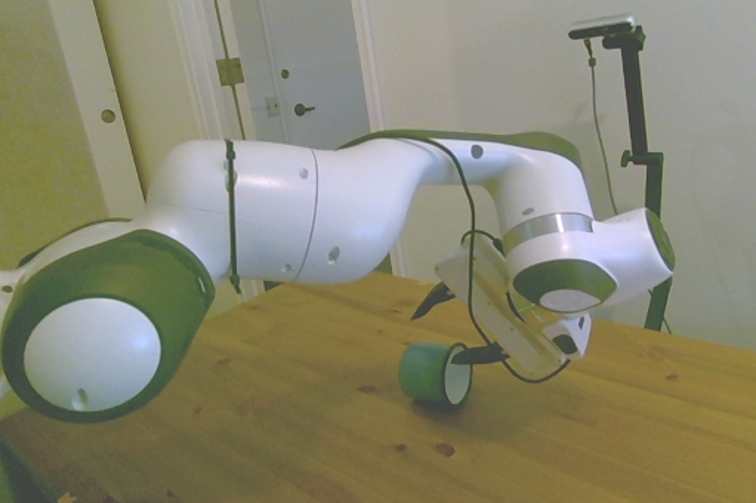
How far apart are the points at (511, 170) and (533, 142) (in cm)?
3.7
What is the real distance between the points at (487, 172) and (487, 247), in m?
0.133
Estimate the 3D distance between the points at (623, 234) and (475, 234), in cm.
18.0
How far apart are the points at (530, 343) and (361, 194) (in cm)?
37.7
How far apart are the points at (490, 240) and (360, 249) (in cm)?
27.7
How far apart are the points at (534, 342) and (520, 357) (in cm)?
3.3
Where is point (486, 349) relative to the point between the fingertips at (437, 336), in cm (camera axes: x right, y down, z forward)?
6.2, 0.8, -4.0
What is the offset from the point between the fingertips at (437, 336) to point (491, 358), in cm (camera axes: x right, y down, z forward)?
7.0, 1.9, -4.0
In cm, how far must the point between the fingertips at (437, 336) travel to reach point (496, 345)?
9.0
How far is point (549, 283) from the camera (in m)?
0.533
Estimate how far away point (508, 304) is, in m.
0.684
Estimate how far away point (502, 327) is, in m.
0.719
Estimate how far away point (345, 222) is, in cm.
42.2
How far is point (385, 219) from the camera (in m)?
0.442
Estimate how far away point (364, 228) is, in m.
0.430
